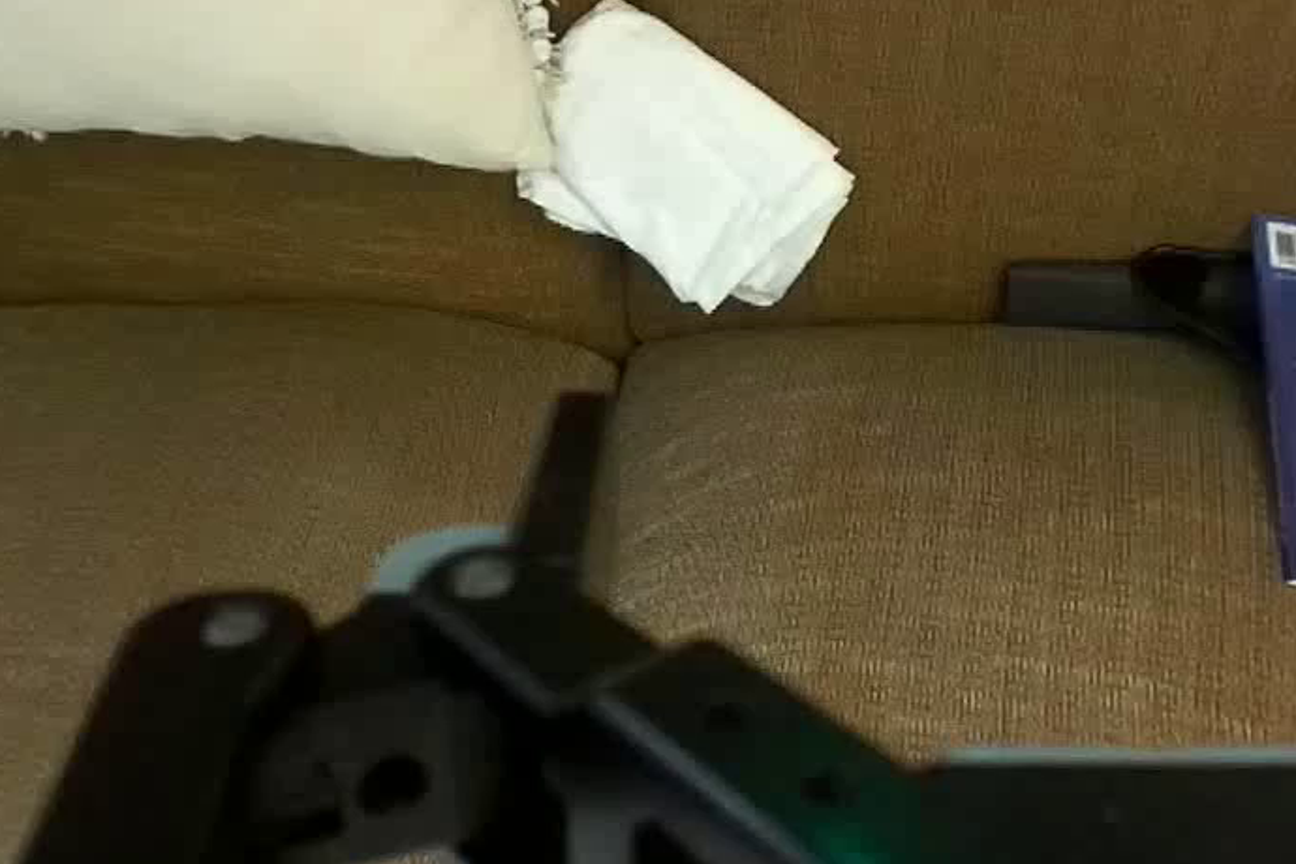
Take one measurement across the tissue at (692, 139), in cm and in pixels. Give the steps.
Real span ≈ 12.9 cm
Edges: (626, 244), (735, 73)
Apparent span = √((735 - 626)² + (244 - 73)²) = 203 px
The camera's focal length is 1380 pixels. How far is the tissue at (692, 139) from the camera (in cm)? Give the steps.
Depth = focal length × real span / apparent span = 1380 × 12.9 / 203 = 87.7 cm
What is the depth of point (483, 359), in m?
0.936
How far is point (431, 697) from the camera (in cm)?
11.2
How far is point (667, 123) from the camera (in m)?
0.852
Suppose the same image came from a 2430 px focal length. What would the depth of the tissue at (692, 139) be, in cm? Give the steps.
Depth = focal length × real span / apparent span = 2430 × 12.9 / 203 = 154.4 cm
